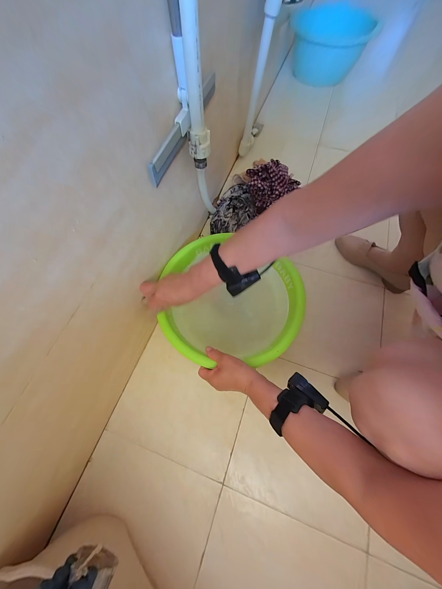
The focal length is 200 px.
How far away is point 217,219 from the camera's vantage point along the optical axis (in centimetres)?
65.3

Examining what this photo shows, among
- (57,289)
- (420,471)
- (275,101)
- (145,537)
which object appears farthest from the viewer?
(275,101)

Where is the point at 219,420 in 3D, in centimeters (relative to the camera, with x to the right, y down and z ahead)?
(-0.4, 30.7, 48.5)

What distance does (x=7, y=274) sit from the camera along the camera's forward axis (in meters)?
0.202

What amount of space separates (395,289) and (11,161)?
82.0cm

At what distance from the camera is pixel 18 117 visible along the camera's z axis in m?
0.173

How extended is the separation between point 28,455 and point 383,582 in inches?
27.95

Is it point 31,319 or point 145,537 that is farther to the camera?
point 145,537

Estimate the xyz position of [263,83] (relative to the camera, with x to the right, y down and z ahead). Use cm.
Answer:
(21.4, -105.2, 99.2)

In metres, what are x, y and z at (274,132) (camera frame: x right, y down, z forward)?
(0.329, -1.003, 1.227)

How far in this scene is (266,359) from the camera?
41.6cm

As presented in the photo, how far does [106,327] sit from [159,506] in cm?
39.8

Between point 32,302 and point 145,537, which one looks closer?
point 32,302

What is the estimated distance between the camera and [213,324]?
1.781 ft

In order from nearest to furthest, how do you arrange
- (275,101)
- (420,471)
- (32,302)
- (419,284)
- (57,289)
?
(420,471), (32,302), (57,289), (419,284), (275,101)

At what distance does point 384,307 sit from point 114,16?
2.578 feet

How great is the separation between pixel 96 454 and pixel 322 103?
1.821 meters

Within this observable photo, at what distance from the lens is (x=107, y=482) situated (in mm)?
442

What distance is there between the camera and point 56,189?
0.710ft

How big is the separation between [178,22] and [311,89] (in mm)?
1171

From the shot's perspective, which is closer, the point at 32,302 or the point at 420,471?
the point at 420,471

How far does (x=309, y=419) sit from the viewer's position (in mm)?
289

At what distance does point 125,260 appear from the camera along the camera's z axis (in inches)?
14.40
